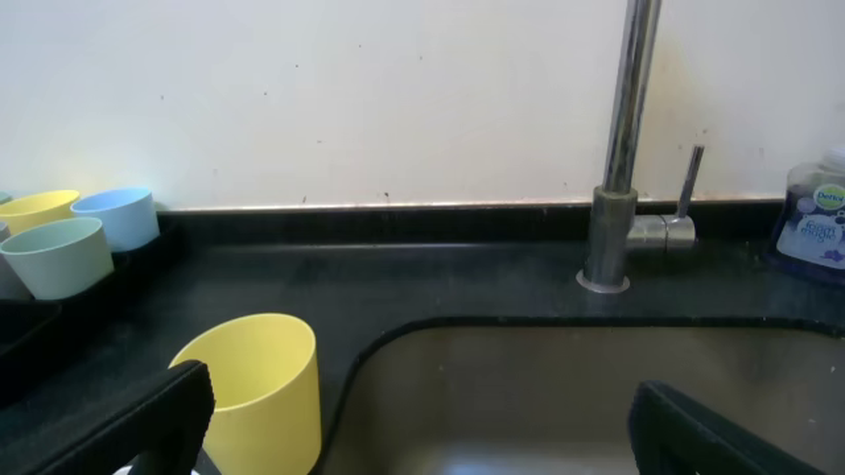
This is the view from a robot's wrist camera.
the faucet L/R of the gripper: right
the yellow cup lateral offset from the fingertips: 10.6 cm to the left
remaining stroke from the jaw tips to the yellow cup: 12.0 cm
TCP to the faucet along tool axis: 29.5 cm
